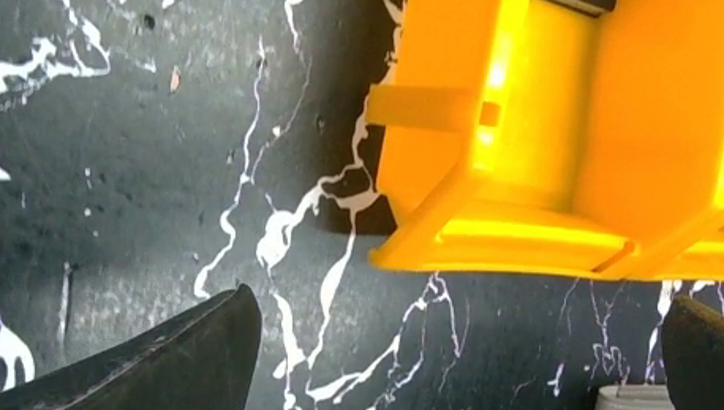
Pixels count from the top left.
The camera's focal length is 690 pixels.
> If I'm looking through this camera, how far away is pixel column 239, row 266?
9.8 inches.
> If I'm looking through this camera, how far away is pixel column 486, row 133?
7.5 inches.
> If I'm looking through this camera, how far away is pixel column 546, row 200?
11.7 inches.
> If I'm looking through this camera, how far away is pixel column 75, row 87?
8.6 inches.
